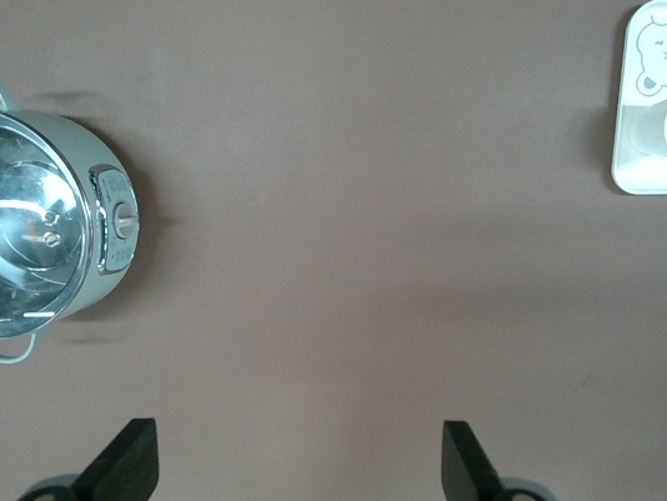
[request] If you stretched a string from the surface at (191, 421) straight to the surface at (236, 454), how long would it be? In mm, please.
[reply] 79 millimeters
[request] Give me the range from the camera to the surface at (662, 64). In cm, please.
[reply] 57.9 centimeters
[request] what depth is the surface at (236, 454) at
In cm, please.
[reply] 67.3 centimeters
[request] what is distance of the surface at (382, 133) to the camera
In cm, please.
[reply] 59.9 centimeters
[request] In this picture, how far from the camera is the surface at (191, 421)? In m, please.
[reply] 0.666 meters
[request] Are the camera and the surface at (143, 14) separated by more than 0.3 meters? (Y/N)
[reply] Y
